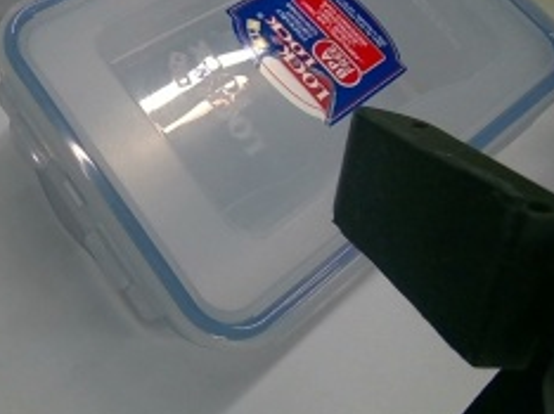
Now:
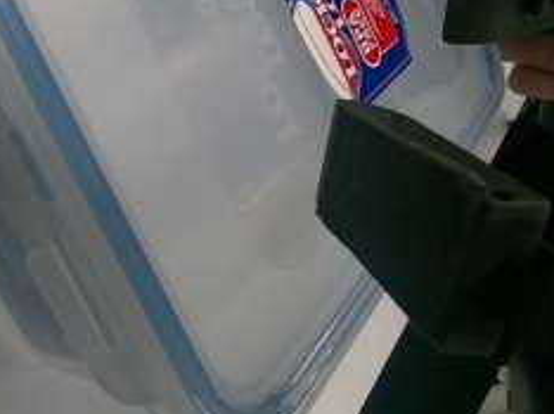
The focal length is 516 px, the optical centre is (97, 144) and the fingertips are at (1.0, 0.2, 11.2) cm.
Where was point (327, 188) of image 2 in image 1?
[346, 197]
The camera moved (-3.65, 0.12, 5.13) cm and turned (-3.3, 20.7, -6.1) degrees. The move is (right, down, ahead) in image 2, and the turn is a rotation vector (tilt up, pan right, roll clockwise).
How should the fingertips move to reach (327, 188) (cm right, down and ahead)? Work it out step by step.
Match in image 1: (346, 197)
Lens distortion: small
Corrected for the turn = (346, 197) rotated by (3.3, -20.7, 6.1) degrees = (138, 177)
Shift in x = 138 - 327 = -189 px
Pixels from centre = 138 - 97 = 41 px
Depth = (focal length * move right - pixels from centre * move ahead) / shift = (516 * (-3.65) - 41 * 5.13) / (-189) = (-1883.4 - 210.33) / (-189) = -2093.73 / (-189) = 11.1 cm
Right of the camera = (x - centre x) * depth / focal length = (327 - 97) * 11.1 / 516 = 4.9 cm
Down from the camera = (y - centre y) * depth / focal length = (188 - 144) * 11.1 / 516 = 0.9 cm
Offset = (right, down, depth) - fingertips = (4.9, 0.9, 11.1) - (1.0, 0.2, 11.2) = (3.9, 0.7, -0.1) cm
Between the fingers? maybe
